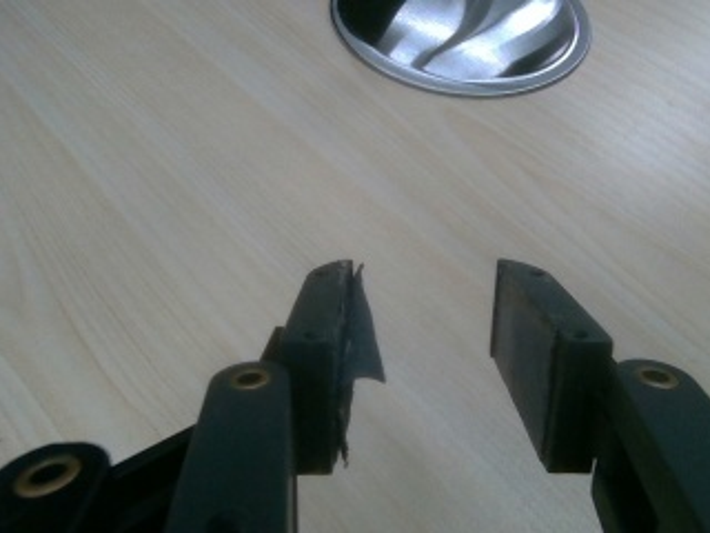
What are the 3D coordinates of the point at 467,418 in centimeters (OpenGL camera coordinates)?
(3.9, -5.2, -16.4)

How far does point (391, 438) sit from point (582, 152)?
6.31 inches

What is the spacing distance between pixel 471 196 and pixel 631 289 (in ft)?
0.248

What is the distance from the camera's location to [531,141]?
226 millimetres

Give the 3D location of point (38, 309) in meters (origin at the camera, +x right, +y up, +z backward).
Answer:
(-0.115, -0.016, -0.181)

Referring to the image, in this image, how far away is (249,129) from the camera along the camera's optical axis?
0.739 feet

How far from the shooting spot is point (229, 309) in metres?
0.182

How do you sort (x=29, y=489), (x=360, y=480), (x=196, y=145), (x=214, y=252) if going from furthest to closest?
(x=196, y=145) → (x=214, y=252) → (x=360, y=480) → (x=29, y=489)

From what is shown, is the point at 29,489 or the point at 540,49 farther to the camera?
the point at 540,49

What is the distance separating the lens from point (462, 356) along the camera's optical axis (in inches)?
6.87

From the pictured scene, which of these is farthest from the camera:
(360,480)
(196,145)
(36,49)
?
(36,49)

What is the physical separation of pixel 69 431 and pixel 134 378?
0.024 meters

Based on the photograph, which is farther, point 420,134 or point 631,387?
point 420,134

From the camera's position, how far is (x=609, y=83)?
247 millimetres

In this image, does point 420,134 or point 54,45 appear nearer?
point 420,134

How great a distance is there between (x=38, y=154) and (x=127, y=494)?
0.204 meters

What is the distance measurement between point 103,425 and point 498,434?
0.131 metres

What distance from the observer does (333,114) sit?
231mm

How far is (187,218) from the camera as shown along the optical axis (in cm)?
20.1

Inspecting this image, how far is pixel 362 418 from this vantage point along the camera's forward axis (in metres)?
0.163

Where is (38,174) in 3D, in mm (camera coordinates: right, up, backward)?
(-134, 39, -211)

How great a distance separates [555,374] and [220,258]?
0.483 feet

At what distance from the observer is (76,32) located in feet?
0.838
